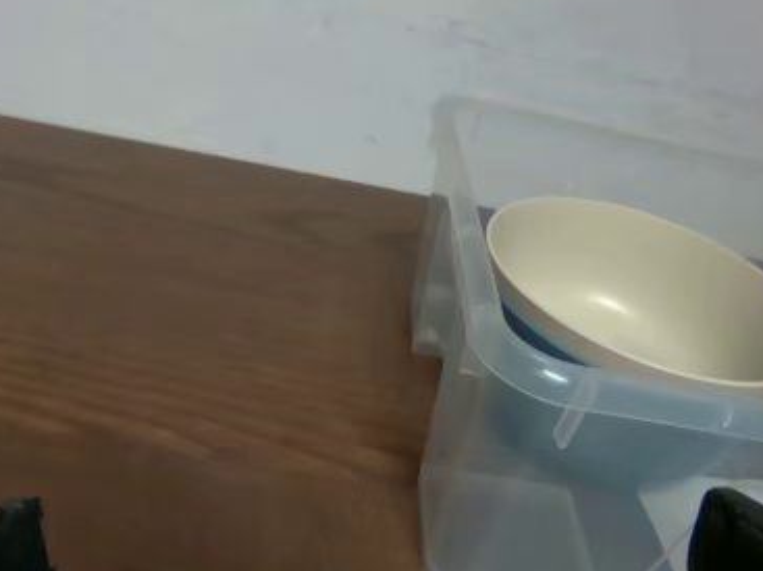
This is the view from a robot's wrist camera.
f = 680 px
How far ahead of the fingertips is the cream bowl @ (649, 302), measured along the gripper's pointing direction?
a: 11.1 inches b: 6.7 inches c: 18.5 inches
a: 11.1 inches
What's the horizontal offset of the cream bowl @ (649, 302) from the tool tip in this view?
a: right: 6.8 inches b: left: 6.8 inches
a: right: 6.8 inches
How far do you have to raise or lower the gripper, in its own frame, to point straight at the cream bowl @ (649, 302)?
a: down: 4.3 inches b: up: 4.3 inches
a: down: 4.3 inches
